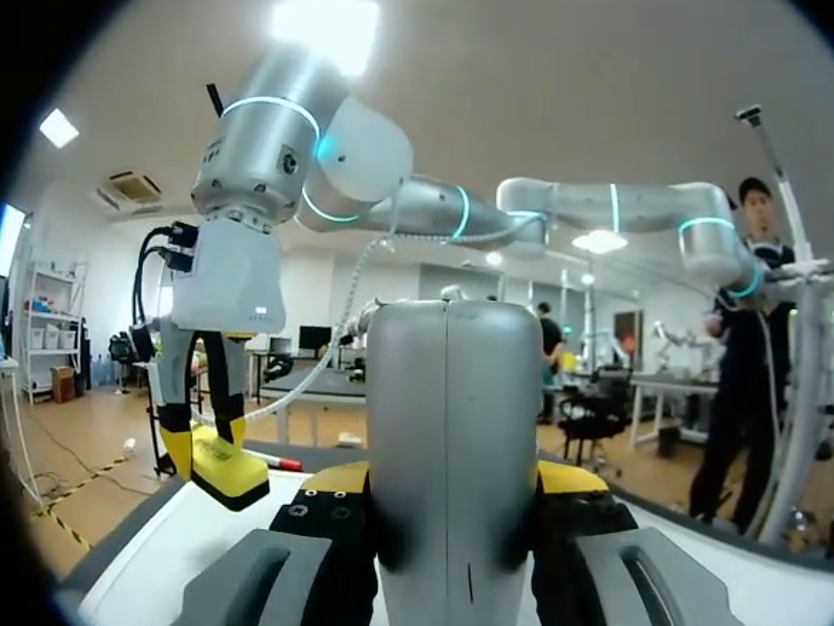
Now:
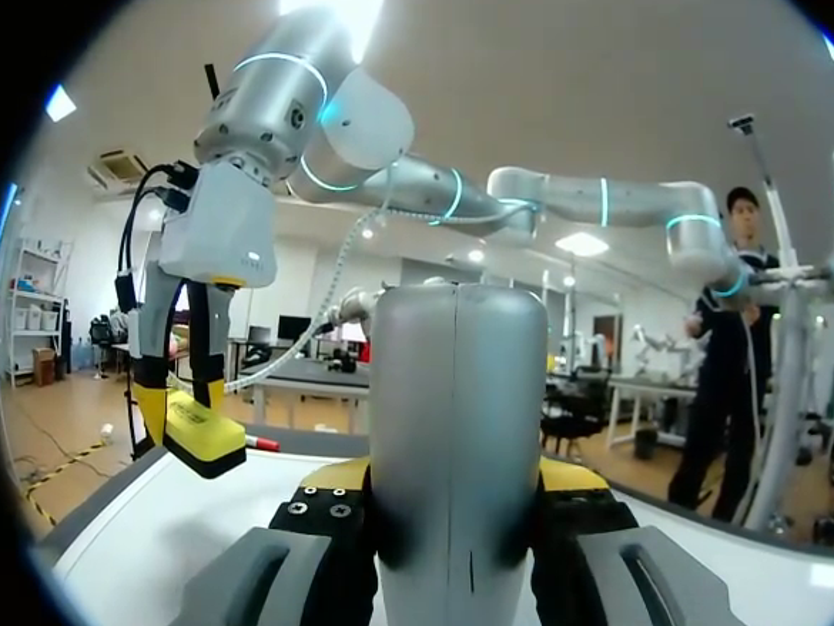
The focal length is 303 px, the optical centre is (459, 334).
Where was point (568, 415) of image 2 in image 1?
[590, 415]
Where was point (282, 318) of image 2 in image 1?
[303, 328]
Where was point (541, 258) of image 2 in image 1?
[558, 258]
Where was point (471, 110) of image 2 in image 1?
[478, 114]
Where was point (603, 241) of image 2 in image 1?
[620, 238]
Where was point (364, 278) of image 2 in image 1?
[384, 285]
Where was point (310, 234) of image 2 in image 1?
[326, 244]
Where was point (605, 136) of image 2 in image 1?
[614, 132]
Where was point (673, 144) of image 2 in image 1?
[682, 136]
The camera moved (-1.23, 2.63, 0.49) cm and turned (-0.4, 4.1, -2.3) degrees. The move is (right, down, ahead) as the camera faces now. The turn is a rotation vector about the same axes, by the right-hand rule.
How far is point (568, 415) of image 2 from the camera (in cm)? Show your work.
In image 1: (590, 415)
Lens distortion: too large to triangulate
Depth ≈ 225.3 cm
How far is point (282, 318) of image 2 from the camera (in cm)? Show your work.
In image 1: (303, 328)
Lens distortion: too large to triangulate
Depth ≈ 387.6 cm
